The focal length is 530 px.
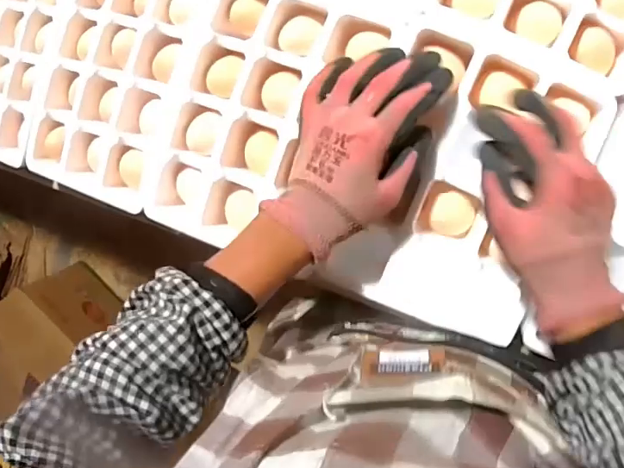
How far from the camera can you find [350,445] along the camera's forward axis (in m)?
0.191

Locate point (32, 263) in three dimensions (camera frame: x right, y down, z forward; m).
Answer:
(-0.907, 0.055, 1.533)

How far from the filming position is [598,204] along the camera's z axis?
0.299 metres

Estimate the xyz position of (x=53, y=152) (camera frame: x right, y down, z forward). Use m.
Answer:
(-0.285, -0.096, 0.525)

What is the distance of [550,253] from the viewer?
0.992ft

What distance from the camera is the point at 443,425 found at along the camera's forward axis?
0.222 meters

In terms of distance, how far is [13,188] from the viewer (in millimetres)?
2184

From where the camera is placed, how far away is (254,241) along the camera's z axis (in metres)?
0.373

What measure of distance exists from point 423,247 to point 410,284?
0.033m

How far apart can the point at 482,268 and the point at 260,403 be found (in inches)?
9.67

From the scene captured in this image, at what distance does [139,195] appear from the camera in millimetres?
498

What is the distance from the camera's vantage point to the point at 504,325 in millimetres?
419

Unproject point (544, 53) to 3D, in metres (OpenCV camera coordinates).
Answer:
(0.177, -0.154, 0.382)

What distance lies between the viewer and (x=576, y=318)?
11.66 inches
